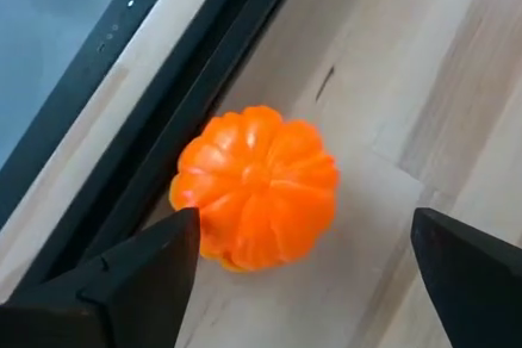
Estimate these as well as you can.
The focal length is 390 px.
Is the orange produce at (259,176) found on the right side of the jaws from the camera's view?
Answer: No
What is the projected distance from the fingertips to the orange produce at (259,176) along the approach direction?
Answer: The fingertips would come level with the orange produce at (259,176) after a forward move of 0.3 inches.
